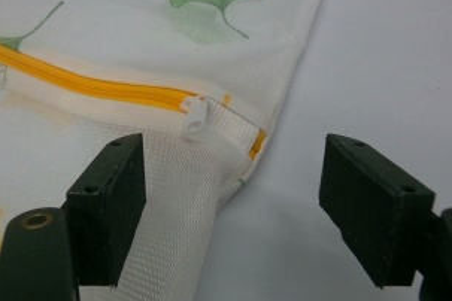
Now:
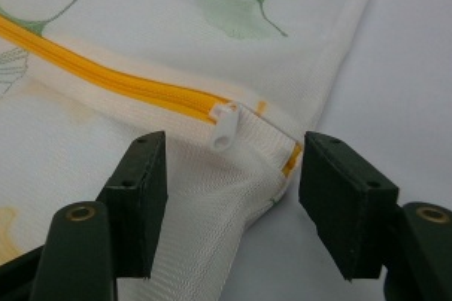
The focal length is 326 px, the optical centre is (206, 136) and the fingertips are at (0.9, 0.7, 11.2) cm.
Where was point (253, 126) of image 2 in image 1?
[220, 116]
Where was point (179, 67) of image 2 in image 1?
[152, 72]
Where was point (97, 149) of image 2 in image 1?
[78, 150]
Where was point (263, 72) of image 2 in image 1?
[229, 72]
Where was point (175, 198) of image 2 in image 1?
[152, 189]
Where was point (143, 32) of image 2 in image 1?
[116, 42]
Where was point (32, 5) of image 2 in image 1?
[7, 22]
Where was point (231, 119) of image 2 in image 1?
[201, 109]
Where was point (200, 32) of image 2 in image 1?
[169, 39]
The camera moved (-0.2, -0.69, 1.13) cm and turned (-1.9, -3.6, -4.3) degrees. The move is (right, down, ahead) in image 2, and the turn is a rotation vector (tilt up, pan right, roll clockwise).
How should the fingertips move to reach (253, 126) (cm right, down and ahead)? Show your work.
In image 1: (220, 116)
Lens distortion: small
Without the rotation = (220, 116) rotated by (1.9, 3.6, 4.3) degrees = (243, 107)
Shift in y = 107 − 126 = -19 px
Pixels from centre = 107 − 136 = -29 px
Depth = (focal length × move down − pixels from centre × move ahead) ÷ shift = (326 × (-0.69) − (-29) × 1.13) ÷ (-19) = (-224.94 − (-32.77)) ÷ (-19) = -192.17 ÷ (-19) = 10.1 cm
Right of the camera = (x − centre x) × depth ÷ focal length = (253 − 206) × 10.1 ÷ 326 = 1.5 cm
Down from the camera = (y − centre y) × depth ÷ focal length = (126 − 136) × 10.1 ÷ 326 = -0.3 cm
Offset = (right, down, depth) − fingertips = (1.5, -0.3, 10.1) − (0.9, 0.7, 11.2) = (0.6, -1.0, -1.1) cm
Between the fingers? maybe
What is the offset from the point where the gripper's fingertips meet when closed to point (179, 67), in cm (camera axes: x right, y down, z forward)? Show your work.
In image 1: (152, 72)
Lens distortion: small
Without the rotation = (152, 72) rotated by (1.9, 3.6, 4.3) degrees = (178, 58)
Shift in y = 58 − 67 = -9 px, too small to triangulate
Estimated depth ≈ 14.0 cm
Right of the camera = (x − centre x) × depth ÷ focal length = (179 − 206) × 14.0 ÷ 326 = -1.2 cm
Down from the camera = (y − centre y) × depth ÷ focal length = (67 − 136) × 14.0 ÷ 326 = -3.0 cm
Offset = (right, down, depth) − fingertips = (-1.2, -3.0, 14.0) − (0.9, 0.7, 11.2) = (-2.1, -3.7, 2.8) cm
Between the fingers? no
